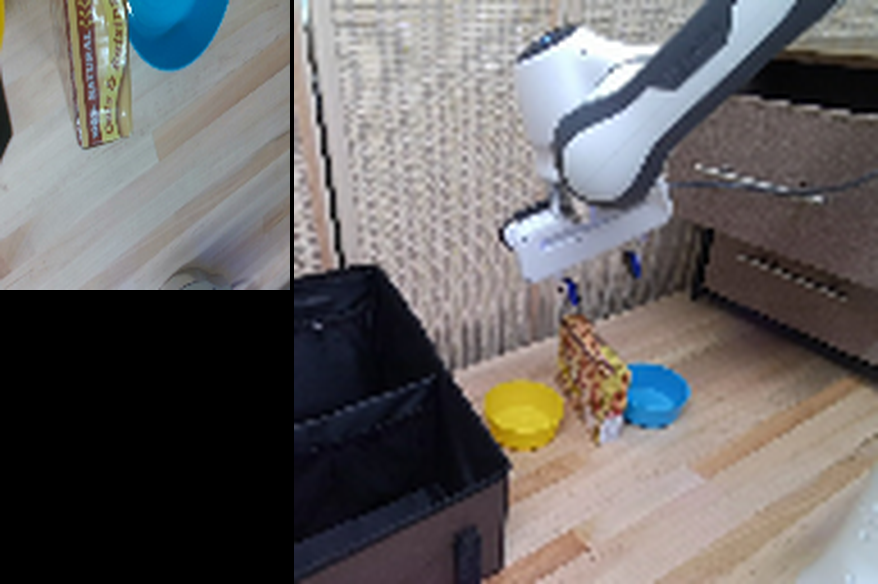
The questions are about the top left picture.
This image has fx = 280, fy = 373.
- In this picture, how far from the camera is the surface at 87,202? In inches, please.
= 13.4
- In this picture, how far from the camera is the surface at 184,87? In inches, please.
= 13.3
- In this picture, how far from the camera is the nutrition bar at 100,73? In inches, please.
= 6.6
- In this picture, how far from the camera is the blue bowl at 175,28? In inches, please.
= 11.9
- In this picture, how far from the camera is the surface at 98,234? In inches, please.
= 14.3
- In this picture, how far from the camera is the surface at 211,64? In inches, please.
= 13.4
